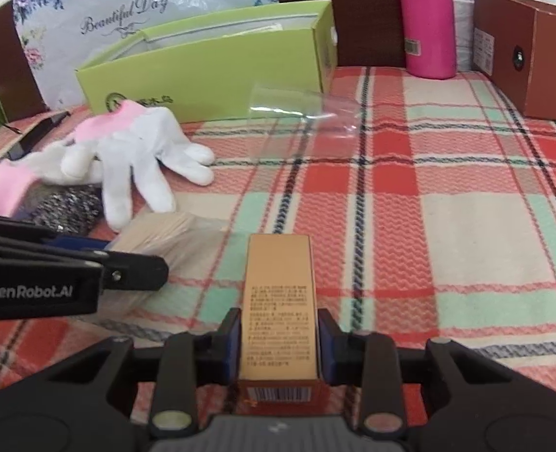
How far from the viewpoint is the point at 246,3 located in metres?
0.41

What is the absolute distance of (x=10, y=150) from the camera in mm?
431

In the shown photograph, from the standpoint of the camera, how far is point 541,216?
19.7cm

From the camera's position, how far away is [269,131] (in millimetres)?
328

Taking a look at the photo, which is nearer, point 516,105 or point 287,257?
point 287,257

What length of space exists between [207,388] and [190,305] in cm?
5.4

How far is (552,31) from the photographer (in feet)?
0.70

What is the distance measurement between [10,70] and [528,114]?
0.86 m

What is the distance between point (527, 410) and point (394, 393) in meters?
0.03

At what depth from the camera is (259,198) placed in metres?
0.26

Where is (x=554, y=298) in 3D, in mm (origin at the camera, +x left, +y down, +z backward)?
(-152, 40, -153)

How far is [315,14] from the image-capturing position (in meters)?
0.39

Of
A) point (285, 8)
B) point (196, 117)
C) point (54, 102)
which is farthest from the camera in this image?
point (54, 102)

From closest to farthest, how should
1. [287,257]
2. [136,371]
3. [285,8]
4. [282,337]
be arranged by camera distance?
[136,371], [282,337], [287,257], [285,8]

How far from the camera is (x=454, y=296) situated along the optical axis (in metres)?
0.17

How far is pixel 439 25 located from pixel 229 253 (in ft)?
1.12

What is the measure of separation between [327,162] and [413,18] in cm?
23.1

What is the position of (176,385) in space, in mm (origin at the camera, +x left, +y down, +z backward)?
(21, 33, -68)

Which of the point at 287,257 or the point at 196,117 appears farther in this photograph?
the point at 196,117

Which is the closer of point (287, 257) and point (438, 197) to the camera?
point (287, 257)

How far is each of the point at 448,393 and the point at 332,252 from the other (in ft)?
0.48

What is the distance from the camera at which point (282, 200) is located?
0.25 meters

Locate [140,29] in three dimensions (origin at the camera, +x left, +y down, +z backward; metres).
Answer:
(0.207, -0.297, -0.458)
